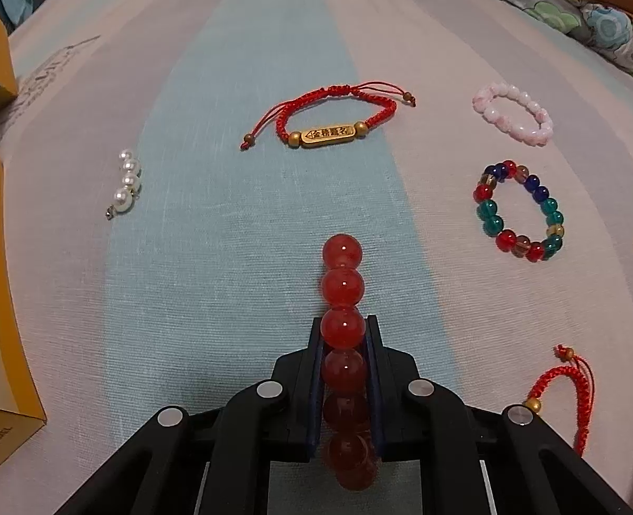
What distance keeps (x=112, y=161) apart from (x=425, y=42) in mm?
301

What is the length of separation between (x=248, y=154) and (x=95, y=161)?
0.346 feet

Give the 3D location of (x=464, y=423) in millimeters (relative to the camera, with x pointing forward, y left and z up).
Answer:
(60, -32, -38)

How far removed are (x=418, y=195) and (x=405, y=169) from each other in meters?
0.02

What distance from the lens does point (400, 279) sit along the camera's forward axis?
0.440 ft

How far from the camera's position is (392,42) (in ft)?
0.83

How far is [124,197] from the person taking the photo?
0.471 ft

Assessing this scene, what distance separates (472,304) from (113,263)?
167mm

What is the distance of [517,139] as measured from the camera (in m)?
0.19

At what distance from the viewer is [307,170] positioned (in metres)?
0.16

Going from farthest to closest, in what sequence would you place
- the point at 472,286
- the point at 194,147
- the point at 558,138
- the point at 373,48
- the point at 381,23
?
the point at 381,23
the point at 373,48
the point at 558,138
the point at 194,147
the point at 472,286

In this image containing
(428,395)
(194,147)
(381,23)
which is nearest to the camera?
(428,395)

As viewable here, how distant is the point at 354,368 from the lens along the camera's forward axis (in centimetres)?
9.3

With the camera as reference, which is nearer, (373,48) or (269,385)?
(269,385)

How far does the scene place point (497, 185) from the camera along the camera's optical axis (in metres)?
0.16

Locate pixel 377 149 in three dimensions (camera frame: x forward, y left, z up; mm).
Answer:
(167, -33, 59)

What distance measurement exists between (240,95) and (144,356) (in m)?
0.17

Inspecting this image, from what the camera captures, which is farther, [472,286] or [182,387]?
[472,286]

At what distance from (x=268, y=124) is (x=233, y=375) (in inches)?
5.28

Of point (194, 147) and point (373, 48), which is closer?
point (194, 147)

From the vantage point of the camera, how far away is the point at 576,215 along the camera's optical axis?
0.16 m

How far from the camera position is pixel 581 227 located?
154mm

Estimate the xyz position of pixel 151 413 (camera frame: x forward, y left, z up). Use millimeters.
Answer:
(105, 67, -61)
